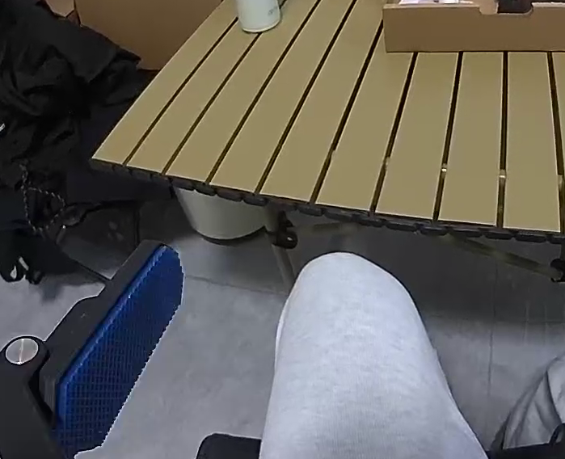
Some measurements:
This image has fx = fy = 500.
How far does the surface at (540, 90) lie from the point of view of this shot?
About 0.504 meters.
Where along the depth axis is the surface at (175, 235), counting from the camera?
About 1.125 meters.
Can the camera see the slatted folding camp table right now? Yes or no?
Yes.
